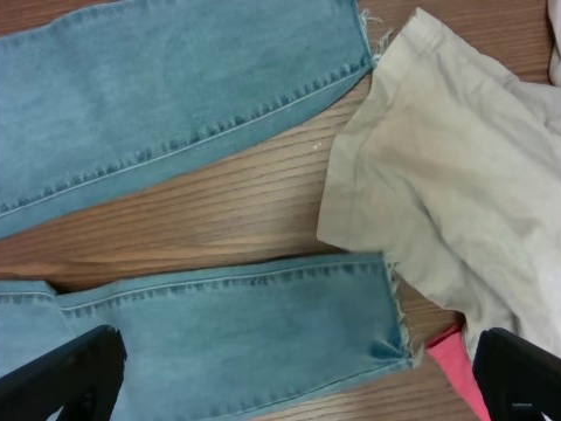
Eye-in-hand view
Comparing the spot at pixel column 417, row 45 and the spot at pixel column 115, row 187, the smaller distance from the camera belongs to the spot at pixel column 417, row 45.
The scene depth at the spot at pixel column 227, row 194 is 14.4 in.
Looking through the camera, the spot at pixel column 208, row 105 is about 14.1 in away.
The spot at pixel column 375, row 27 has a depth from the camera of 13.2 in.
In the real scene, the spot at pixel column 227, row 194 and the spot at pixel column 115, row 187 are separated by 4.4 in, point to point.
